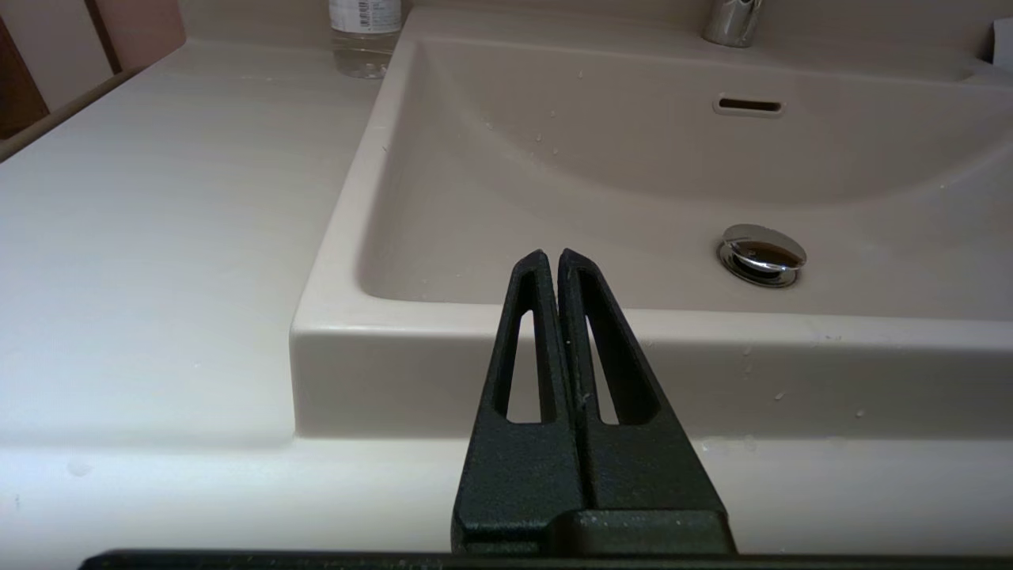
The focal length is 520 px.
Looking at the image, the basin at <603, 139> is positioned relative to the chrome drain plug in this vertical direction: up.
If the robot picked up the basin at <603, 139>, it would carry it to the chrome drain plug by moving it to the right in the frame.
To reach the horizontal middle of the picture, the tap must slide left.
The vertical direction in the picture that takes the chrome drain plug to the tap is up.
